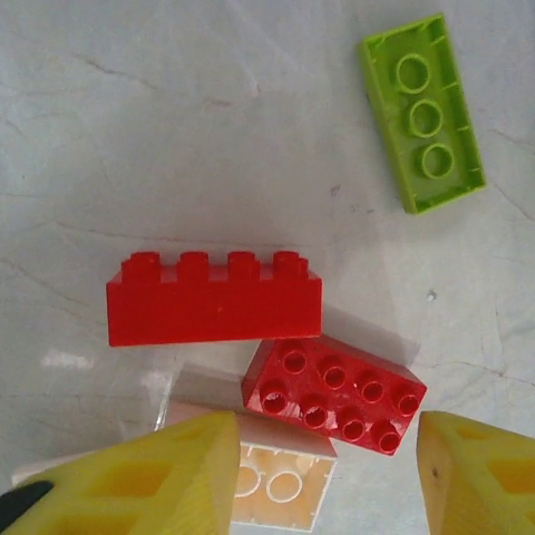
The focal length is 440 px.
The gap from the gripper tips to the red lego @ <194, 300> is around 5.9 centimeters.
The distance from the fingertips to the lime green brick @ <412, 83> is 12.3 centimeters.
